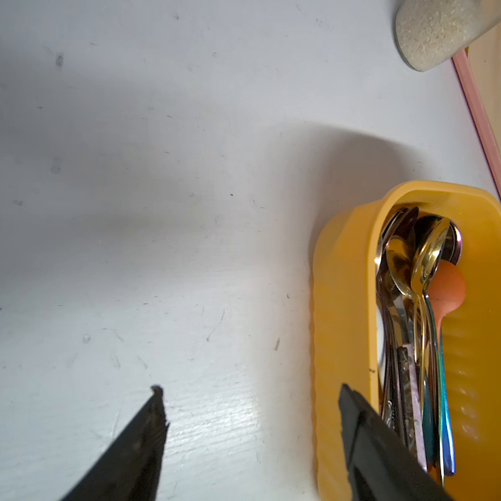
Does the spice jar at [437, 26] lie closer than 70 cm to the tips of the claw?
Yes.

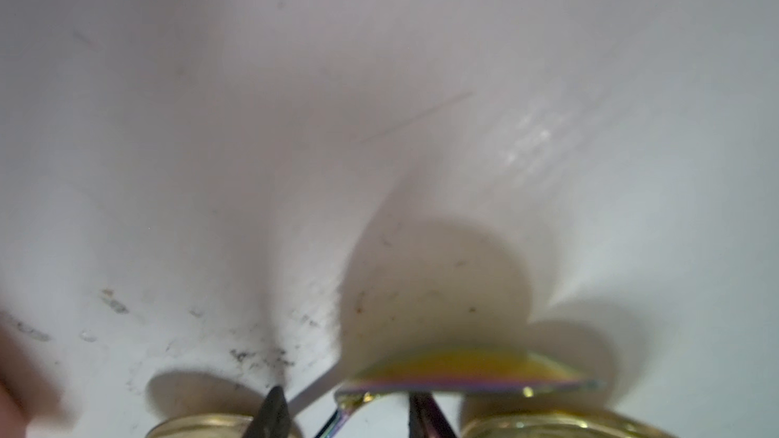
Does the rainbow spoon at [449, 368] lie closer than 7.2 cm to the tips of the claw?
Yes.

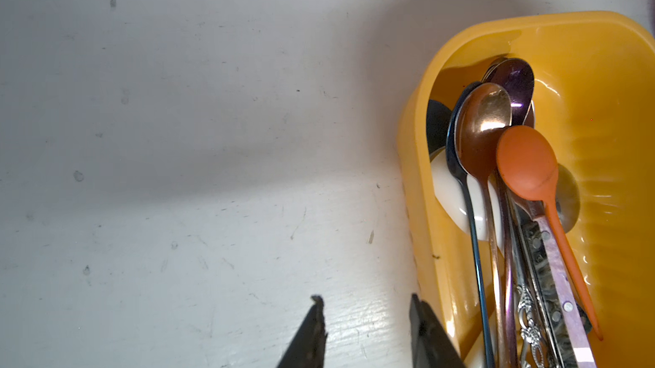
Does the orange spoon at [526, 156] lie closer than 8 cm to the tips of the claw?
No.

